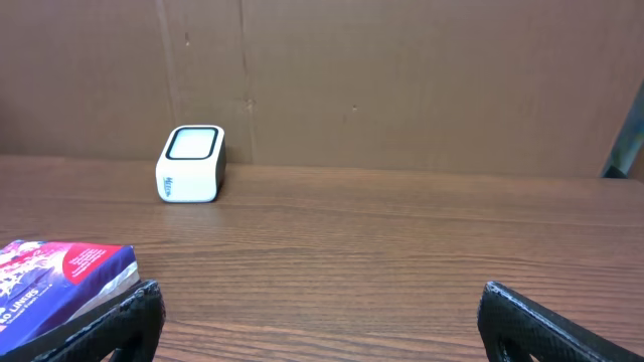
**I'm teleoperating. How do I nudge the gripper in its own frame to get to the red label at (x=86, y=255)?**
Left 217 millimetres, down 118 millimetres, forward 170 millimetres.

